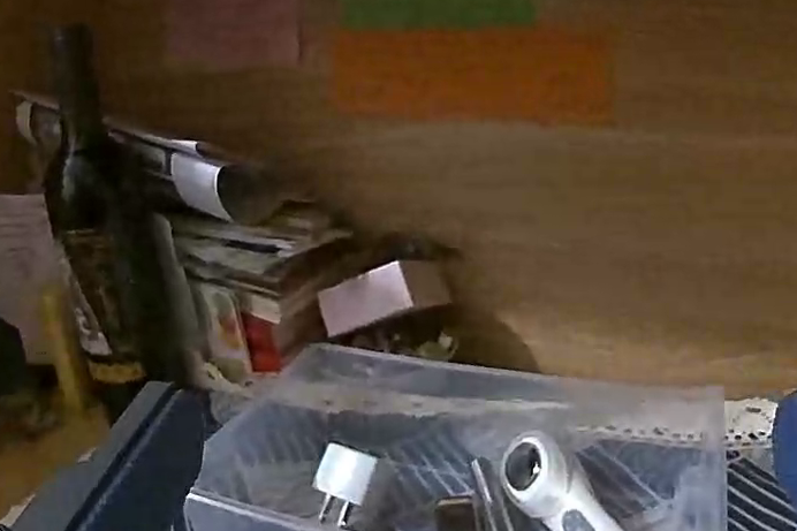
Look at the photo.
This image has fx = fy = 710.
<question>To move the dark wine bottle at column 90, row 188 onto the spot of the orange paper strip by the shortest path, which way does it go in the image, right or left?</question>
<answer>right</answer>
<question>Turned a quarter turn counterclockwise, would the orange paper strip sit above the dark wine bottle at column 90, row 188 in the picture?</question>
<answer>yes</answer>
